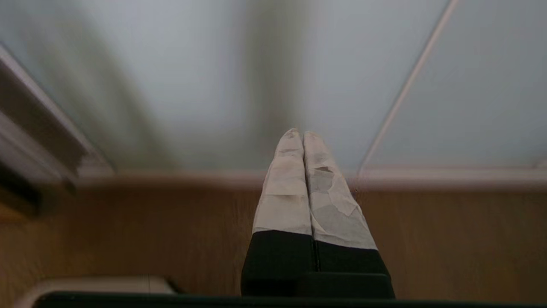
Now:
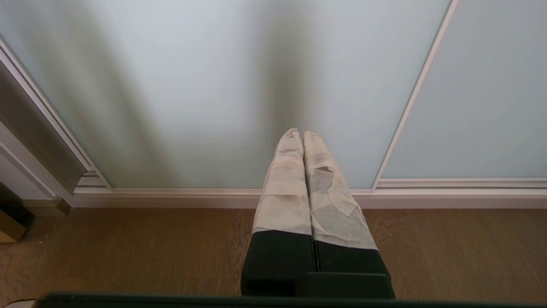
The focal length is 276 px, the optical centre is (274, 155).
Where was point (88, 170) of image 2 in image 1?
[89, 152]
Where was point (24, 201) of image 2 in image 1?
[30, 182]
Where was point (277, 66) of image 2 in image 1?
[272, 69]
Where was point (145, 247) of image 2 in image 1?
[149, 223]
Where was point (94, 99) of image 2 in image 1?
[95, 95]
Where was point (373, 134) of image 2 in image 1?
[359, 126]
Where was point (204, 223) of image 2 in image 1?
[202, 201]
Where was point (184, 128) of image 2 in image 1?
[182, 120]
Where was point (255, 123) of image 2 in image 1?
[250, 117]
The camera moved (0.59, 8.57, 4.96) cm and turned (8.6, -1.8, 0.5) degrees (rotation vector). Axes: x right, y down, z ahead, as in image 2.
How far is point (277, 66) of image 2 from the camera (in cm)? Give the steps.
In image 1: (272, 69)
Lens distortion: small
Without the rotation = (272, 69) rotated by (-8.6, 1.8, -0.5) degrees = (280, 113)
Shift in y = 113 - 66 = 47 px
Pixels from centre = 113 - 155 = -42 px
Depth = (focal length × move down - pixels from centre × move ahead) / shift = (276 × 8.57 - (-42) × 4.96) / 47 = (2365.32 - (-208.32)) / 47 = 2573.64 / 47 = 54.8 cm
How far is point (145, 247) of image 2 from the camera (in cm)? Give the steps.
In image 1: (149, 223)
Lens distortion: small
Without the rotation = (149, 223) rotated by (-8.6, 1.8, -0.5) degrees = (154, 269)
Shift in y = 269 - 247 = 22 px
Pixels from centre = 269 - 155 = 114 px
Depth = (focal length × move down - pixels from centre × move ahead) / shift = (276 × 8.57 - 114 × 4.96) / 22 = (2365.32 - 565.44) / 22 = 1799.88 / 22 = 81.8 cm
